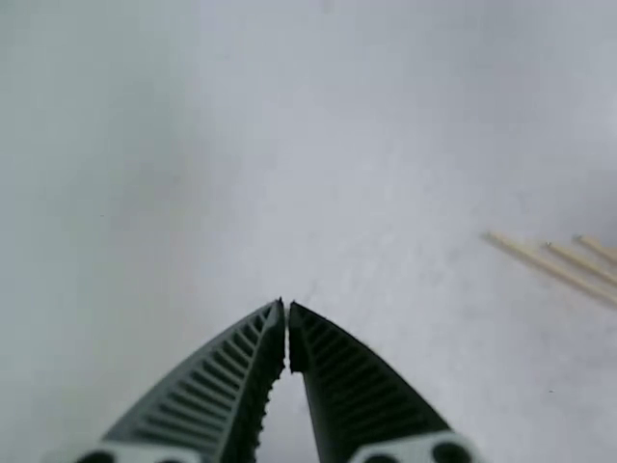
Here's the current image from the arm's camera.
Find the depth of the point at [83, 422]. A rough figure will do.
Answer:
approximately 275 mm
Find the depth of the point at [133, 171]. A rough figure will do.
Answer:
approximately 291 mm
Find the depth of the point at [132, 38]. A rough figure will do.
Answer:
approximately 300 mm
